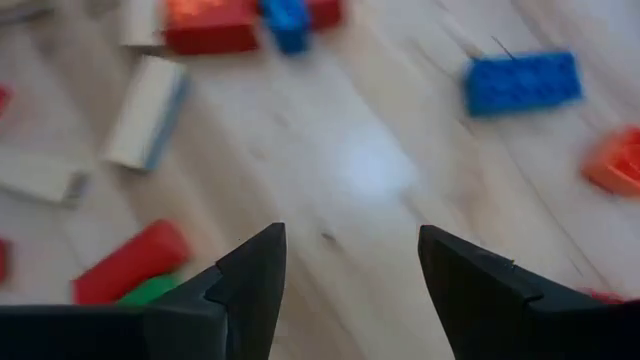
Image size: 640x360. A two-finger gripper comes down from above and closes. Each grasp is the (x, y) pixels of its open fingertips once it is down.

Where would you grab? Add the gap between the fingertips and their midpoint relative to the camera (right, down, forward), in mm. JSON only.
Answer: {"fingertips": [[123, 107], [184, 126]], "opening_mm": 48, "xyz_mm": [-120, -45, 225]}

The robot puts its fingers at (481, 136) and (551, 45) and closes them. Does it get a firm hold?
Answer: Yes

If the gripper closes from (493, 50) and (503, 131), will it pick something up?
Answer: Yes

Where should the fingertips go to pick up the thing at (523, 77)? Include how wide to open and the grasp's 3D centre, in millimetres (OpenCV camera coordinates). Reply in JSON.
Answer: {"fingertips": [[510, 51], [518, 129]], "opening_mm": 55, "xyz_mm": [124, -61, 214]}

